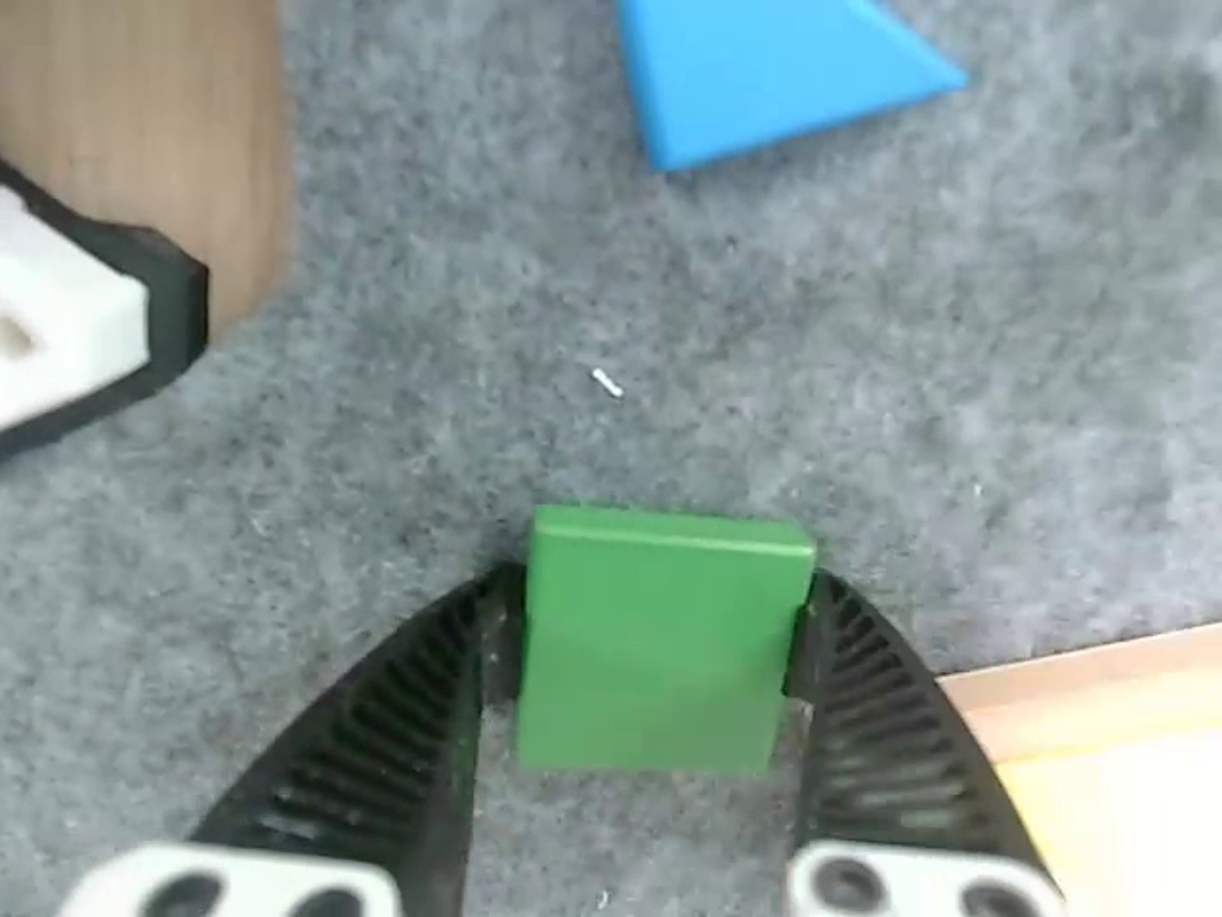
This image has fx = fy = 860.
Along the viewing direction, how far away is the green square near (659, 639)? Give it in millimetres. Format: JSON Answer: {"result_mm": 115}
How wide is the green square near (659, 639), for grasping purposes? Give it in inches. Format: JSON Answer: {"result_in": 1.4}
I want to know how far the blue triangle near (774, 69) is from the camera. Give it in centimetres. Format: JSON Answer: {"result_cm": 9.5}
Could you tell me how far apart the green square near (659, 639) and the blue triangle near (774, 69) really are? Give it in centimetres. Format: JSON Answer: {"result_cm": 7.1}
